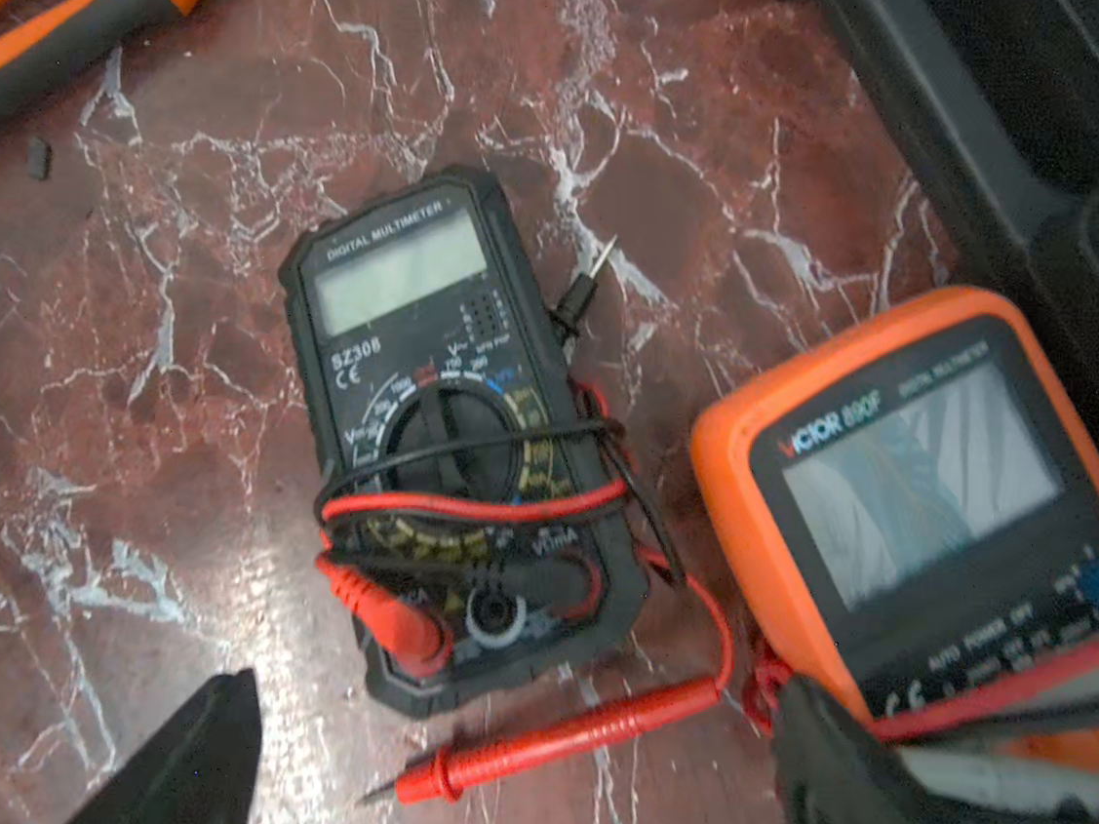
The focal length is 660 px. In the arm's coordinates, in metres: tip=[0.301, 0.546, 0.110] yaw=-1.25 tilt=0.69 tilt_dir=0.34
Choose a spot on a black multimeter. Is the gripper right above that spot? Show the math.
Black multimeter: at (456, 446)
Where the gripper would land: (511, 640)
Gap right in the picture ~ -0.013 m
Gap up in the picture ~ 0.038 m
Picture right, in the arm's axes = (cos(yaw), sin(yaw)) = (cos(-1.25), sin(-1.25)) = (0.315, -0.949)
Picture up, in the arm's axes = (-sin(yaw), cos(yaw)) = (0.949, 0.315)
Move = gap right * picture right + gap up * picture up = -0.013 * (0.315, -0.949) + 0.038 * (0.949, 0.315) = (0.032, 0.024) m
Goal = tip + move = (0.301, 0.546) + (0.032, 0.024) = (0.333, 0.570) m
Distance to move = sqrt(0.032**2 + 0.024**2) = 0.040 m
Lined up (within 0.02 m)? 0.040 >= 0.02, so no
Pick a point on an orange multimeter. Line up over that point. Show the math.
Orange multimeter: at (902, 485)
Where the gripper would land: (511, 640)
Gap right in the picture ~ 0.085 m
Gap up in the picture ~ 0.032 m
Picture right, in the arm's axes = (cos(yaw), sin(yaw)) = (cos(-1.25), sin(-1.25)) = (0.315, -0.949)
Picture up, in the arm's axes = (-sin(yaw), cos(yaw)) = (0.949, 0.315)
Move = gap right * picture right + gap up * picture up = 0.085 * (0.315, -0.949) + 0.032 * (0.949, 0.315) = (0.057, -0.071) m
Goal = tip + move = (0.301, 0.546) + (0.057, -0.071) = (0.358, 0.475) m
Distance to move = sqrt(0.057**2 + (-0.071)**2) = 0.091 m
Already lined up (within 0.02 m)? 0.091 >= 0.02, so no
